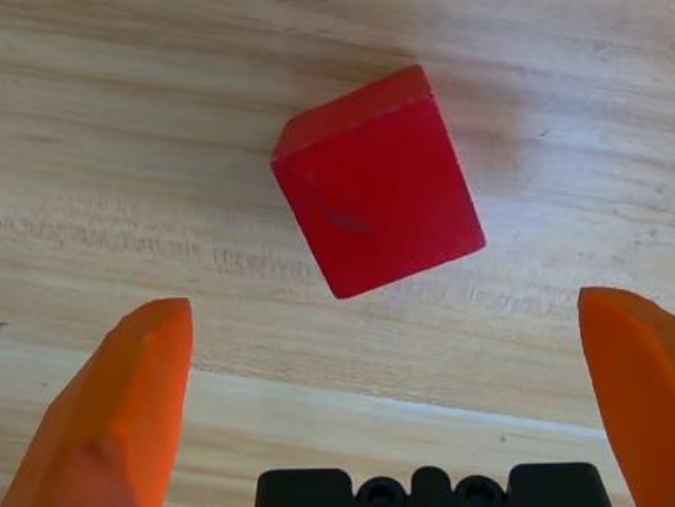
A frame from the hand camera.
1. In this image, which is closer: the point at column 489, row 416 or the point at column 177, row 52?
It looks like the point at column 177, row 52 is nearer.
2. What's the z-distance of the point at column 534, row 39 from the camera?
I'd say 0.175 m.
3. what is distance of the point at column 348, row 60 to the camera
It's about 0.180 m away.
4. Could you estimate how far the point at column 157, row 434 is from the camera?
It's 0.115 m away.
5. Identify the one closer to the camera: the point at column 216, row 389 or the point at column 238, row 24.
Going with the point at column 238, row 24.
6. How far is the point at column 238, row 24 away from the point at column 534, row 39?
approx 0.079 m
